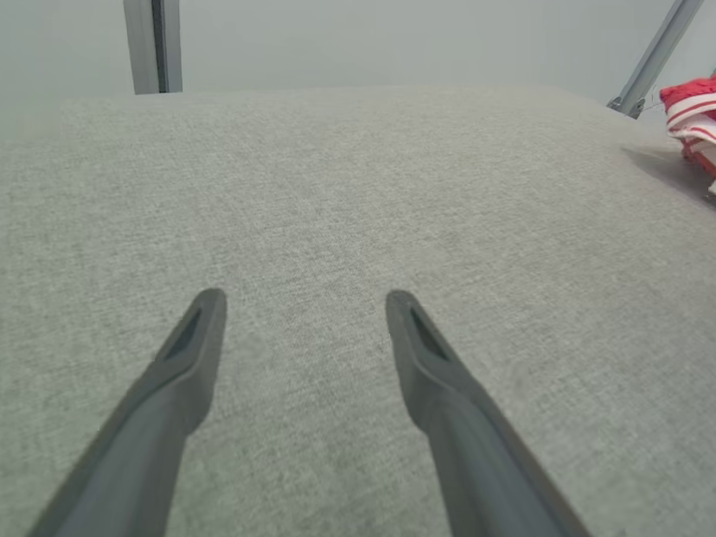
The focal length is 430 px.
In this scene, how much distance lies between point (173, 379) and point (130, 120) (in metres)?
0.202

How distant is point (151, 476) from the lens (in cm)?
6.5

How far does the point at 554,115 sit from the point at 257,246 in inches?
11.82

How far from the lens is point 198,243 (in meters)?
0.159

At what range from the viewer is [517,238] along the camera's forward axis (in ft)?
0.669

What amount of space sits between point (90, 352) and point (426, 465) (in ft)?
0.331

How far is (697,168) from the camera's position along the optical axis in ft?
1.086

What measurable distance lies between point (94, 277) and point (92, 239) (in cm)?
2.1

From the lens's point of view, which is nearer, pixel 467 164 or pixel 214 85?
pixel 467 164

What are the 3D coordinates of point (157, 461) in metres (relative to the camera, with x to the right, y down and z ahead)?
(-0.033, 0.032, 0.067)

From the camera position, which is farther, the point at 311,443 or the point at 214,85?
the point at 214,85

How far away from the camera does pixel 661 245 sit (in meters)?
0.229

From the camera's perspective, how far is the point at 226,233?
6.52 inches

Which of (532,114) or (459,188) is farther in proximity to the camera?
(532,114)

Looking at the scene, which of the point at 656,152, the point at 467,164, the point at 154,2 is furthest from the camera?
the point at 154,2

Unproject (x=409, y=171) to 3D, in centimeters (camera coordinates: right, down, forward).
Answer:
(2.8, -5.3, 23.4)

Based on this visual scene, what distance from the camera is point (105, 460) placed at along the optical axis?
6.1 centimetres

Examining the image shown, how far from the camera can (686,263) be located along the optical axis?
22.2cm

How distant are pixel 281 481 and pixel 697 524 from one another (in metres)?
0.120

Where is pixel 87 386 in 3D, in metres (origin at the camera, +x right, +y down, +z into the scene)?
(-0.074, 0.033, 0.109)

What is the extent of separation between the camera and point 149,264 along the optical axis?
5.76 inches

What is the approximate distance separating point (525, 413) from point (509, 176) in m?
0.156

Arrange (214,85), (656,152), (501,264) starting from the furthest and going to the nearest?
(214,85), (656,152), (501,264)
